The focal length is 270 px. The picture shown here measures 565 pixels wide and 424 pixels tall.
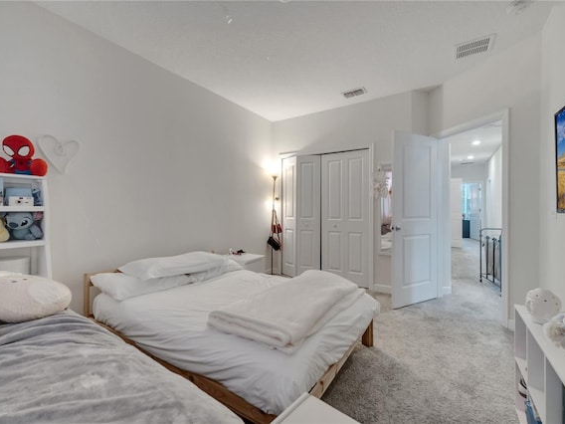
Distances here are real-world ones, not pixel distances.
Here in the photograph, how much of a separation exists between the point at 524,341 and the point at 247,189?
341 centimetres

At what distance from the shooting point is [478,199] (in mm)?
9167

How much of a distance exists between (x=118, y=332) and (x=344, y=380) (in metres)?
1.62

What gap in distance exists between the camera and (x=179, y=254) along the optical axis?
3055 mm

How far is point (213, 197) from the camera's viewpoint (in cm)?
353

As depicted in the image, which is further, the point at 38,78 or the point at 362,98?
the point at 362,98

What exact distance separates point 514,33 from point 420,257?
2.45 meters

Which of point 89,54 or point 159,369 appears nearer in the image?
point 159,369

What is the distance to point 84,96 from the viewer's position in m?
2.25

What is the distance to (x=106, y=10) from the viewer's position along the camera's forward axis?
2.07m

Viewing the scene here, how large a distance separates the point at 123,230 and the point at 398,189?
3.07 meters

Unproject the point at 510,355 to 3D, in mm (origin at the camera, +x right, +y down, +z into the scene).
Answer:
(1872, 1180, 2227)

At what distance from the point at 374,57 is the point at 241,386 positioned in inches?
122

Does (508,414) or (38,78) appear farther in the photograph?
(38,78)

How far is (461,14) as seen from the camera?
85.7 inches

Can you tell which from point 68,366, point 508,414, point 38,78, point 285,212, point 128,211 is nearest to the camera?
point 68,366

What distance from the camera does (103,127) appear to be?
239 cm

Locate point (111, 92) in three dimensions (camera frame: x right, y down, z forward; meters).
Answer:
(-1.60, -1.12, 2.44)

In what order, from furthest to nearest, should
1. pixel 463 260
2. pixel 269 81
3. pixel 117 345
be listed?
pixel 463 260
pixel 269 81
pixel 117 345

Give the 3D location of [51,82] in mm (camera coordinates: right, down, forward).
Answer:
(-1826, -1024, 2053)

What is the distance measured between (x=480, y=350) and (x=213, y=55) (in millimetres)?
3693

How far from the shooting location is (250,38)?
2431 mm

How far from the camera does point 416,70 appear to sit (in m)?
3.06
